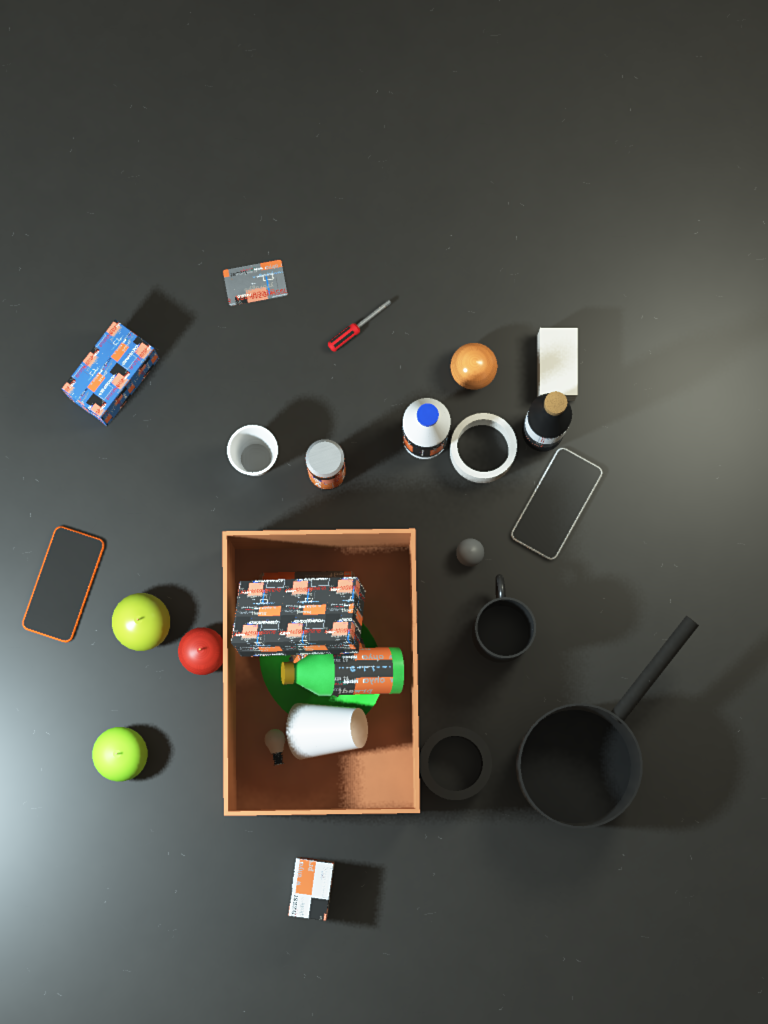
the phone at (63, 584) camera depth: 3.02 meters
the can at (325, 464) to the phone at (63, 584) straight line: 0.42 meters
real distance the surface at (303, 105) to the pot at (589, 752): 1.03 meters
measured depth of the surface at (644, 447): 3.06 meters
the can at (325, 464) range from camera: 2.92 meters
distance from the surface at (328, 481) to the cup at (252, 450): 0.15 meters
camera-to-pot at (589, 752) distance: 3.00 meters
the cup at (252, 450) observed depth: 3.05 meters
